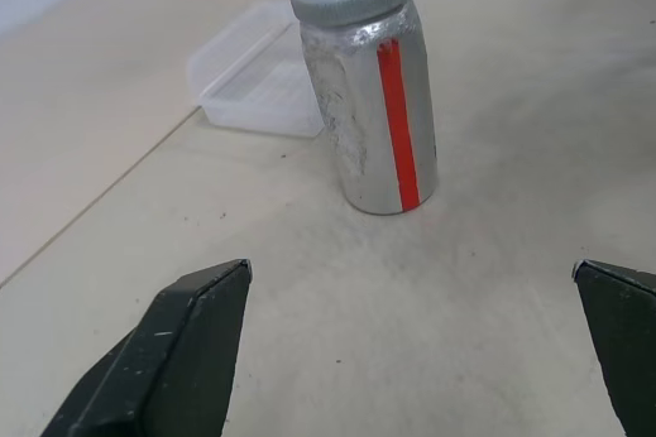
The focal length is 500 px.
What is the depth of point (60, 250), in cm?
28.9
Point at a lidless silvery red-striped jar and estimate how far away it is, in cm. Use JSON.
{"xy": [354, 6], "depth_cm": 17.6}
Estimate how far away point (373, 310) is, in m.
0.22
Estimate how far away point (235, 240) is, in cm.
26.4
